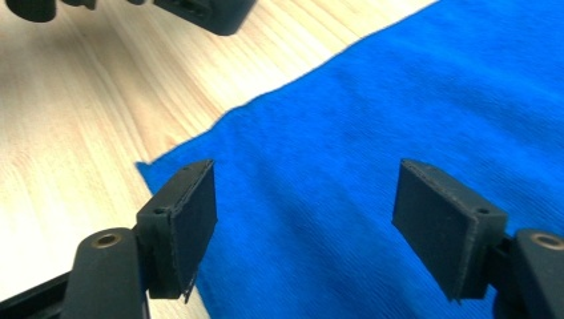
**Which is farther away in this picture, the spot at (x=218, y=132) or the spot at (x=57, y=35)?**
The spot at (x=57, y=35)

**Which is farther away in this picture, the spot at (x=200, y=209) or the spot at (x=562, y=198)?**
The spot at (x=562, y=198)

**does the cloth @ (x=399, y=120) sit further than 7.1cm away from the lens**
Yep

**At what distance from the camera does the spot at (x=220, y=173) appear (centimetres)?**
15cm

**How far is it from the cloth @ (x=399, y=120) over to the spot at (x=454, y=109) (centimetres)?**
3cm

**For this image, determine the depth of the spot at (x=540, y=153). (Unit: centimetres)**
14cm

